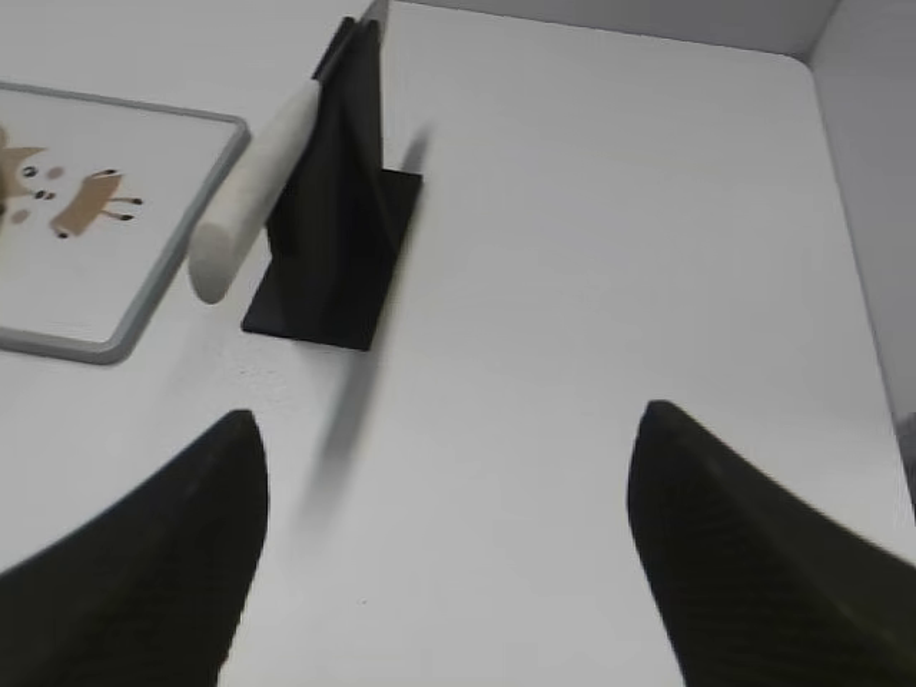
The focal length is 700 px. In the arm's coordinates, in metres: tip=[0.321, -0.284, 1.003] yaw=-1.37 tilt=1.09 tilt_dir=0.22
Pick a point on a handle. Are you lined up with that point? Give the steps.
Handle: at (256, 181)
Spot straight below the gripper: below the image
Offset right in the image ≈ -0.080 m
Offset up in the image ≈ 0.167 m
Image right, in the arm's axes = (cos(yaw), sin(yaw)) = (cos(-1.37), sin(-1.37)) = (0.199, -0.980)
Image up, in the arm's axes = (-sin(yaw), cos(yaw)) = (0.980, 0.199)
Move = offset right × image right + offset up × image up = -0.080 × (0.199, -0.980) + 0.167 × (0.980, 0.199) = (0.148, 0.112) m
Goal = tip + move = (0.321, -0.284) + (0.148, 0.112) = (0.469, -0.172) m
Distance to move = √(0.148² + 0.112²) = 0.186 m
Lined up (within 0.02 m)? 0.186 ≥ 0.02, so no
